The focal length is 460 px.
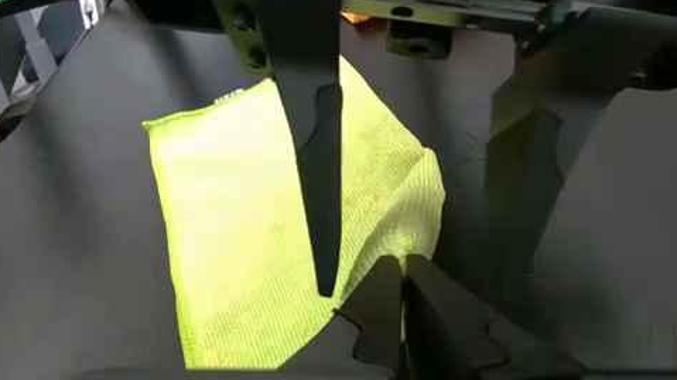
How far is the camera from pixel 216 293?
232mm

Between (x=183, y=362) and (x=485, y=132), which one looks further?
(x=485, y=132)

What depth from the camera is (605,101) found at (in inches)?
4.59

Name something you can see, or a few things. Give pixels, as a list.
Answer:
- lime towel (406, 239)

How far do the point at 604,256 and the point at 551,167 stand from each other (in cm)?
10.4

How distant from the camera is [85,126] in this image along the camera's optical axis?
376mm

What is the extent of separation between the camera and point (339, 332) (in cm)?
6.7

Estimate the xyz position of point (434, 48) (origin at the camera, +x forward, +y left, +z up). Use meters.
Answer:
(0.152, -0.032, 0.047)

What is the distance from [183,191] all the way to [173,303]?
0.076 metres

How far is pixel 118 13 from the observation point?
522mm

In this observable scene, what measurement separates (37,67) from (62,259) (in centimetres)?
125.4

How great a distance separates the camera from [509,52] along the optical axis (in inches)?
11.87

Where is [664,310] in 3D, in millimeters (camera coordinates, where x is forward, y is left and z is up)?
(174, -129, -47)

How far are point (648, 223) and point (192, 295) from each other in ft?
0.719

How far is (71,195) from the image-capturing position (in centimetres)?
32.3

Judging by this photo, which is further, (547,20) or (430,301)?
(547,20)

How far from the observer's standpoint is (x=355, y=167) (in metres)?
0.253

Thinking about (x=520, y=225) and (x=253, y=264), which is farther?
(x=253, y=264)
